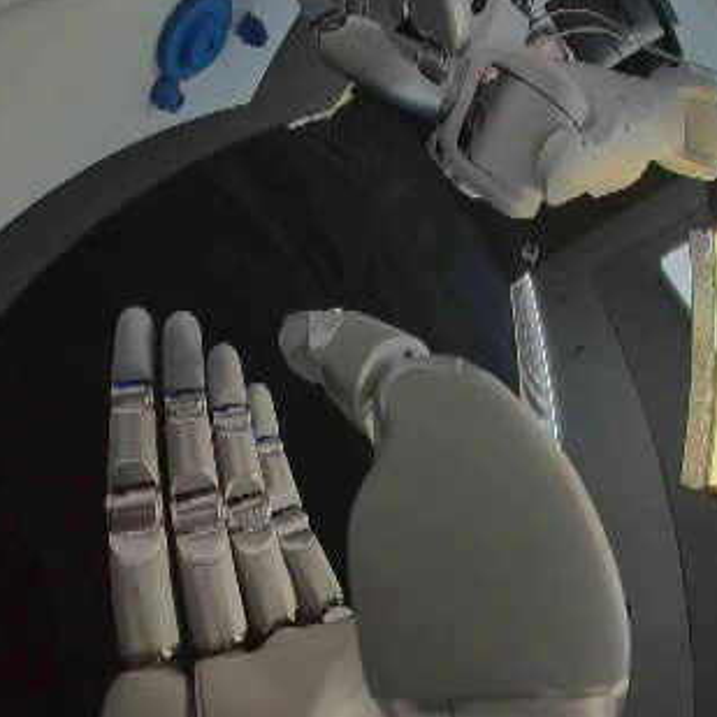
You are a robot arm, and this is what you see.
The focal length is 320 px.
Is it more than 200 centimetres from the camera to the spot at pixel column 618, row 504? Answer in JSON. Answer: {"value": false}
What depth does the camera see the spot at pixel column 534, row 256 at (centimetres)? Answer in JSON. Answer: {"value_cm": 250.7}
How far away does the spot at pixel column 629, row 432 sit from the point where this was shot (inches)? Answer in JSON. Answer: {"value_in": 49.1}
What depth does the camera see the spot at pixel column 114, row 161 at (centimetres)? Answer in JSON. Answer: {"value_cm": 20.5}
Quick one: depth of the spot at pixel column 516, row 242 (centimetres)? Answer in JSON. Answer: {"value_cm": 249.5}
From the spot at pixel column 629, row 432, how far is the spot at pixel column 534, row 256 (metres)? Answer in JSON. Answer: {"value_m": 1.618}
